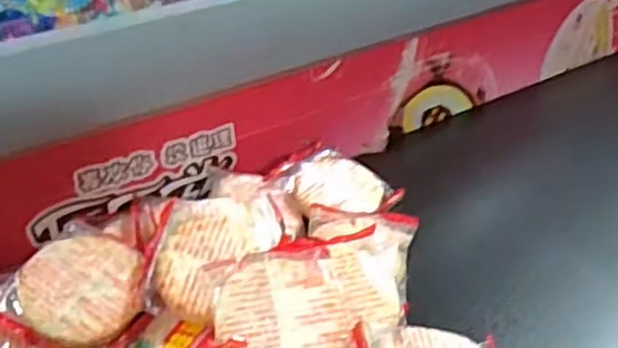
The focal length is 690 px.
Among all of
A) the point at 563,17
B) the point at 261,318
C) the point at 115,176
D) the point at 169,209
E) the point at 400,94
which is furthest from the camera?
the point at 563,17

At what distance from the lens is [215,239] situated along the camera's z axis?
48.4cm

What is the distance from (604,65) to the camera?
90.2 cm

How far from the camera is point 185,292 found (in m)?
0.46

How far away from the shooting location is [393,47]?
0.68 m

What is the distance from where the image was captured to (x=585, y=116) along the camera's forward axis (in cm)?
90.1

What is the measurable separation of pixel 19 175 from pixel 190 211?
7.42 inches

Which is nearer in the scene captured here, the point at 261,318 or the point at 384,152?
the point at 261,318

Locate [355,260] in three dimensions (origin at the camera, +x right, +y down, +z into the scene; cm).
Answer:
(3.3, 6.2, 48.5)

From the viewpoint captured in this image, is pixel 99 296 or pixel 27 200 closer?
pixel 99 296

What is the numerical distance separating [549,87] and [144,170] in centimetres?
53.6

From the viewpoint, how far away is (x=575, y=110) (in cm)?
89.1

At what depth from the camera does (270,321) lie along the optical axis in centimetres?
43.0

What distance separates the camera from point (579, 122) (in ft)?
2.94

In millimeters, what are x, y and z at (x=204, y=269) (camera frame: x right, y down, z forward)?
(-72, 65, 467)

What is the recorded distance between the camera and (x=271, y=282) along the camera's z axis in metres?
0.45

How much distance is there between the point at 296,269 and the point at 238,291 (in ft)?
0.13

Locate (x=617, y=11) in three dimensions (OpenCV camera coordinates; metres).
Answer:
(0.380, -0.199, 0.855)

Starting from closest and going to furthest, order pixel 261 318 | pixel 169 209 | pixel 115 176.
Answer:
pixel 261 318, pixel 169 209, pixel 115 176

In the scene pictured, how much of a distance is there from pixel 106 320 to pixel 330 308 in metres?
0.15

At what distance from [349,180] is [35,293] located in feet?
0.91

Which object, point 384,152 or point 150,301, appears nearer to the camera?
point 150,301

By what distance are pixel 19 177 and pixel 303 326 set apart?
1.034ft
